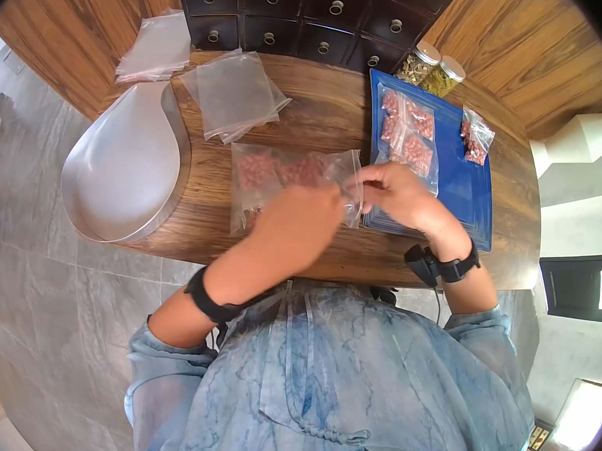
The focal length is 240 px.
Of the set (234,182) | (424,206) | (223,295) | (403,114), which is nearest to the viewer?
(223,295)

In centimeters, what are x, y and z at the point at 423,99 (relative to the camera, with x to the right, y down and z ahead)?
(25.8, -26.3, 40.0)

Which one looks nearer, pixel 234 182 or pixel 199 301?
pixel 199 301

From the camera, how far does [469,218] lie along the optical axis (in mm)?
397

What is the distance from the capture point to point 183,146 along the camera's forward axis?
329 mm

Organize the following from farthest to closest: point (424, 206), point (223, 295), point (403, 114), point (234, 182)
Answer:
point (403, 114)
point (234, 182)
point (424, 206)
point (223, 295)

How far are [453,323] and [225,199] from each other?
1.311ft

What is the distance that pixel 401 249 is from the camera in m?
0.368

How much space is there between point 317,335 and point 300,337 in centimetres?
1.9

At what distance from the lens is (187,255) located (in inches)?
12.52

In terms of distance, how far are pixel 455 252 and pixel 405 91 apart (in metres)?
0.334

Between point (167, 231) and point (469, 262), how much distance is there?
0.421m

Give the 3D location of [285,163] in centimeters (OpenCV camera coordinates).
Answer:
(-2.2, -8.9, 33.3)

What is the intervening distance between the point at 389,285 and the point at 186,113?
1.481ft

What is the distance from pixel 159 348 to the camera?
21.6cm

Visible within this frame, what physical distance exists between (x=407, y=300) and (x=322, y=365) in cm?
116.3

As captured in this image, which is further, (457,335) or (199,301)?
(457,335)

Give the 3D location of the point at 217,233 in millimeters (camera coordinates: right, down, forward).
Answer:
(-119, 11, 330)

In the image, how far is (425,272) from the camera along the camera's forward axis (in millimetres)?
300

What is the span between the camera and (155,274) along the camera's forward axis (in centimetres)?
97.8

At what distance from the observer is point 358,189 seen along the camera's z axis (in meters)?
0.288

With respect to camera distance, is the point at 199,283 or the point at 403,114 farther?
the point at 403,114

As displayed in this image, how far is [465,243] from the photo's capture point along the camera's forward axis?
23.9cm
